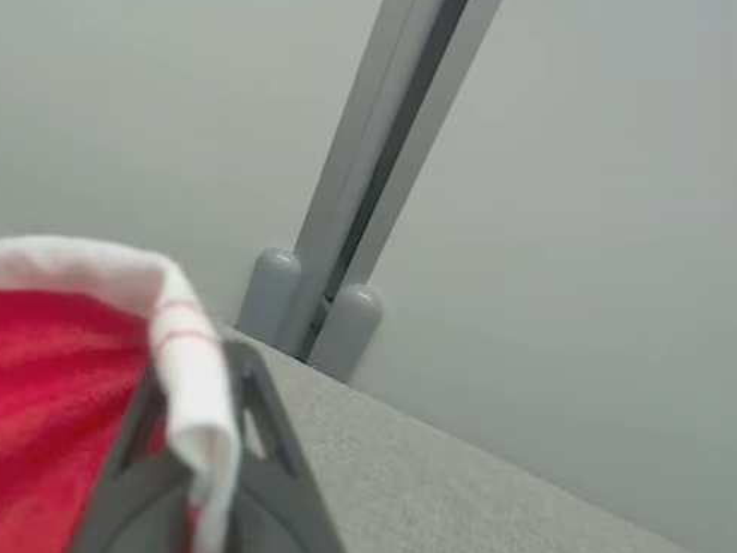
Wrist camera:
the depth at the point at (472, 158) (centimetres)? Format: JSON
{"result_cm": 53.6}

the depth at the point at (652, 71) (centimetres)? Format: JSON
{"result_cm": 48.3}

What's the camera depth reading for the point at (607, 45) (centimetres)? Format: JSON
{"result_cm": 48.2}

Give the 3D distance separating the point at (375, 3) and the point at (652, 71). Give it in centimetres. Format: JSON
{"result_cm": 17.3}

